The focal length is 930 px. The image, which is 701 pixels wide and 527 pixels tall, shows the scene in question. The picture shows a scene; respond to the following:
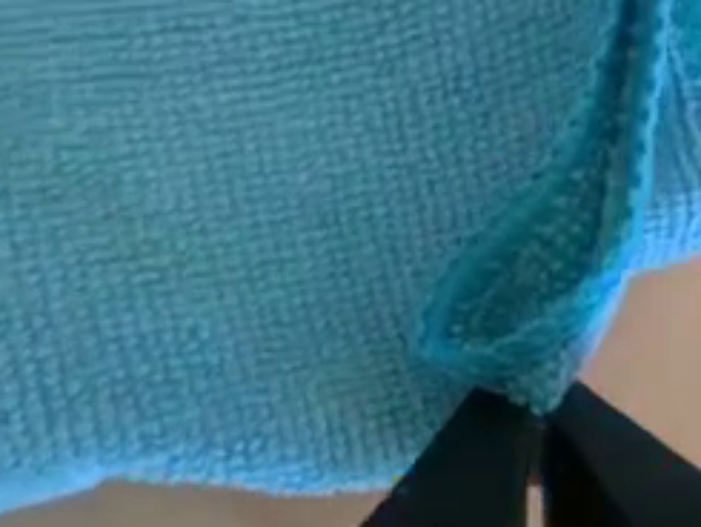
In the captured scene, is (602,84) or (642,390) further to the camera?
(642,390)

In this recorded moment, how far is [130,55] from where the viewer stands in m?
0.115

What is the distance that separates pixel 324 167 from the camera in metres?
0.117

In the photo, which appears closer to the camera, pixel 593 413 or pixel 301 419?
pixel 593 413

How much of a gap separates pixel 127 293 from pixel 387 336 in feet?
0.106

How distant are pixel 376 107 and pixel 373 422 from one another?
0.040 m

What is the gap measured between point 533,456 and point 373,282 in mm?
41

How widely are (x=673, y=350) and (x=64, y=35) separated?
0.095 metres

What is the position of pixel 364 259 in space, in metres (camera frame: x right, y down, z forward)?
(0.002, -0.001, 0.118)

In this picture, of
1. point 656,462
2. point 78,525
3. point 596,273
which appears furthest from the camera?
point 78,525

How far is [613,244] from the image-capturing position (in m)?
0.107

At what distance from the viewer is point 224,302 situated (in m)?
0.118

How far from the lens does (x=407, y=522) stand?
0.067 m

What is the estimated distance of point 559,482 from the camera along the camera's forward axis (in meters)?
0.086

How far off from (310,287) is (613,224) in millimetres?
38

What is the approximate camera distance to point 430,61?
0.116m

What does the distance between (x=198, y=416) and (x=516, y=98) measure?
5.6 centimetres

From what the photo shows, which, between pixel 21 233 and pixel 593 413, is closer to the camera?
pixel 593 413

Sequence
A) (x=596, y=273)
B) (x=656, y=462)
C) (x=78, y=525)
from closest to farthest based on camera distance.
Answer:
1. (x=656, y=462)
2. (x=596, y=273)
3. (x=78, y=525)

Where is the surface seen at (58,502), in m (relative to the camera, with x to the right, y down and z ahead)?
(-0.039, 0.032, 0.131)

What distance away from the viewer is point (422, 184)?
0.386ft

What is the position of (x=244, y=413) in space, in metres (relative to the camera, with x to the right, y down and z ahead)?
(-0.013, 0.019, 0.118)

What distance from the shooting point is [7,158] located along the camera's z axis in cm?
11.5
